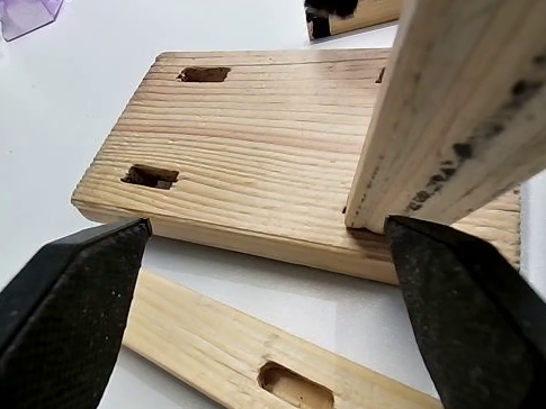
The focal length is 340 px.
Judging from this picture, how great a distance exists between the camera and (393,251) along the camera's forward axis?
0.303ft

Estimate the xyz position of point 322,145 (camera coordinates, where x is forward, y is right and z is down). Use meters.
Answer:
(0.177, 0.025, -0.031)

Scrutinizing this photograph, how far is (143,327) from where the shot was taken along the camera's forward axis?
0.513 feet

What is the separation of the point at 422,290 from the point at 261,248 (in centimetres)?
9.4

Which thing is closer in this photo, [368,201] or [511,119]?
[511,119]

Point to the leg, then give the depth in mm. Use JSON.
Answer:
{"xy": [483, 81], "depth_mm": 60}

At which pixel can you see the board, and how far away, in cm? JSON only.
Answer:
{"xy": [259, 161], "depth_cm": 17.9}

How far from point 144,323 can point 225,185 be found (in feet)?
0.251

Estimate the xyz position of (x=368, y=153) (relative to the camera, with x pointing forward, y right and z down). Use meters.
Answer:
(0.092, 0.025, -0.014)

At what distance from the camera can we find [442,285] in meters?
0.070

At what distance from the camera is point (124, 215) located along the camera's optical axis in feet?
0.600

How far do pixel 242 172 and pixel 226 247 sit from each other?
4.0 cm

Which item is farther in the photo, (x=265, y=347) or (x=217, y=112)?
(x=217, y=112)

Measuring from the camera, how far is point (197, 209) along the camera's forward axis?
0.556 feet

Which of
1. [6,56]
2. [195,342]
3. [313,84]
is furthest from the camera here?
[6,56]

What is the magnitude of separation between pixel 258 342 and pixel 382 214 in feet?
0.242

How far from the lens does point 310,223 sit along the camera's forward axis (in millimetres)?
152

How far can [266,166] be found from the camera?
0.578ft

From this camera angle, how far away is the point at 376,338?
0.495 feet
